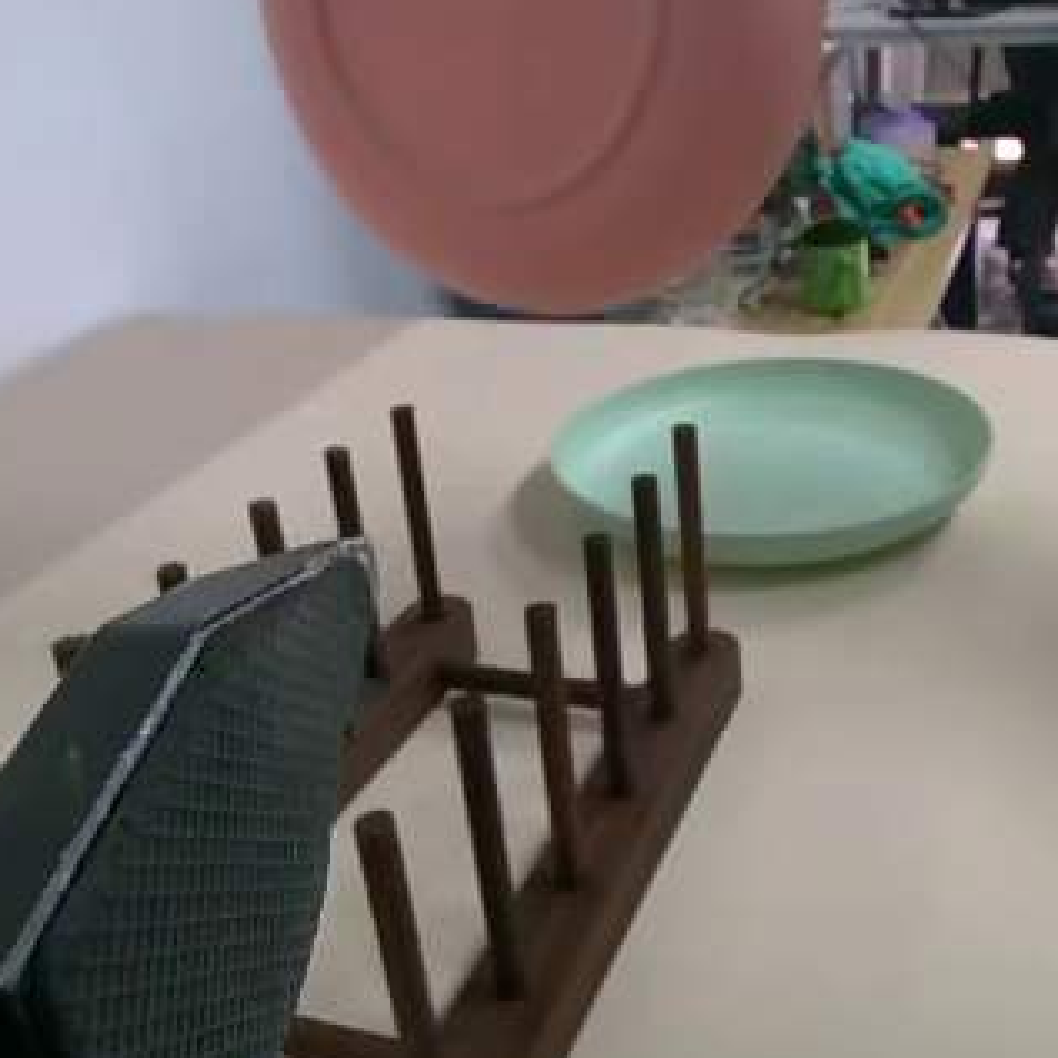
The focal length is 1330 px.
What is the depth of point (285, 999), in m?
0.081
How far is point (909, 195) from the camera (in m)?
1.144
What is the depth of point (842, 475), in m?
0.558
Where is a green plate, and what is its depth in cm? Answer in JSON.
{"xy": [832, 462], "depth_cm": 57.4}
